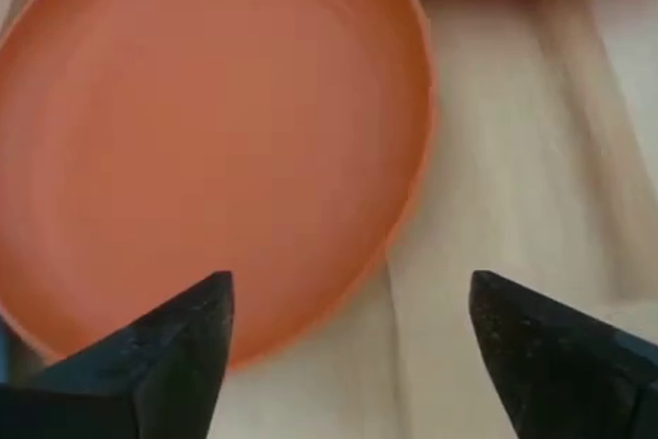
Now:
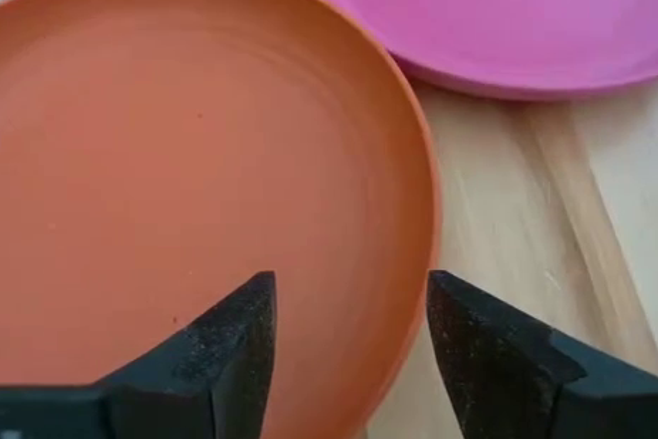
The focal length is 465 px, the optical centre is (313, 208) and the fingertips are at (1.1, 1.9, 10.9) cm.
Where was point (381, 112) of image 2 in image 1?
[396, 19]
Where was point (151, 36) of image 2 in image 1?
out of view
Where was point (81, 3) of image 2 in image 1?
out of view
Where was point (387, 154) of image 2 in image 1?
[403, 57]
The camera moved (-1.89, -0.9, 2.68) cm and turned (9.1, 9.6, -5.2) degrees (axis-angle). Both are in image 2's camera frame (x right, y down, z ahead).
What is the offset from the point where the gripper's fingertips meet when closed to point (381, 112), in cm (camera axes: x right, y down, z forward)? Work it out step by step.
Same point in image 1: (396, 19)
Lens distortion: small
Corrected for the turn = (396, 19) rotated by (-9.1, -9.6, 5.2) degrees = (328, 107)
Parallax in x = 328 - 381 = -53 px
Pixels from centre = 328 - 313 = 15 px
Depth = (focal length * move right - pixels from centre * move ahead) / parallax = (465 * (-1.89) - 15 * 2.68) / (-53) = (-878.85 - 40.2) / (-53) = -919.05 / (-53) = 17.3 cm
Right of the camera = (x - centre x) * depth / focal length = (381 - 313) * 17.3 / 465 = 2.5 cm
Down from the camera = (y - centre y) * depth / focal length = (112 - 208) * 17.3 / 465 = -3.6 cm
From the fingertips = (right, down, depth) - fingertips = (2.5, -3.6, 17.3) - (1.1, 1.9, 10.9) = (1.4, -5.5, 6.4) cm
Between the fingers? no
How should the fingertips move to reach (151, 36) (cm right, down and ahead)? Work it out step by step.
Same point in image 1: out of view, so can't triangulate
Depth ~ 19.9 cm
Right of the camera ~ -7.0 cm
Down from the camera ~ -7.5 cm
From the fingertips = (right, down, depth) - fingertips = (-7.0, -7.5, 19.9) - (1.1, 1.9, 10.9) = (-8.1, -9.4, 9.0) cm
Between the fingers? no
